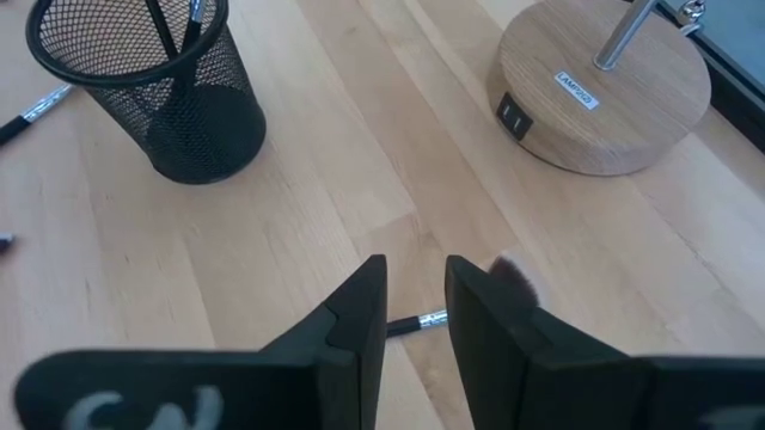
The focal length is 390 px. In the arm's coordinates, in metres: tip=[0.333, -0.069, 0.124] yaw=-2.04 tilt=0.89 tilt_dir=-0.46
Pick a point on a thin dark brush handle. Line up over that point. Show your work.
Thin dark brush handle: at (19, 126)
Going straight down, the gripper lands at: (404, 361)
Error right in the image ~ -0.266 m
Error up in the image ~ 0.150 m
Image right, in the arm's axes = (cos(yaw), sin(yaw)) = (cos(-2.04), sin(-2.04)) = (-0.452, -0.892)
Image up, in the arm's axes = (-sin(yaw), cos(yaw)) = (0.892, -0.452)
Move = error right * image right + error up * image up = -0.266 * (-0.452, -0.892) + 0.150 * (0.892, -0.452) = (0.254, 0.169) m
New position = tip + move = (0.333, -0.069) + (0.254, 0.169) = (0.587, 0.100) m
Distance to move = sqrt(0.254**2 + 0.169**2) = 0.305 m
Lined up before the move (within 0.02 m)? 0.305 >= 0.02, so no
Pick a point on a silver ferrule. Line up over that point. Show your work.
Silver ferrule: at (56, 96)
Going straight down, the gripper lands at: (404, 361)
Error right in the image ~ -0.251 m
Error up in the image ~ 0.177 m
Image right, in the arm's axes = (cos(yaw), sin(yaw)) = (cos(-2.04), sin(-2.04)) = (-0.452, -0.892)
Image up, in the arm's axes = (-sin(yaw), cos(yaw)) = (0.892, -0.452)
Move = error right * image right + error up * image up = -0.251 * (-0.452, -0.892) + 0.177 * (0.892, -0.452) = (0.271, 0.144) m
New position = tip + move = (0.333, -0.069) + (0.271, 0.144) = (0.604, 0.075) m
Distance to move = sqrt(0.271**2 + 0.144**2) = 0.307 m
Lined up before the move (within 0.02 m)? 0.307 >= 0.02, so no
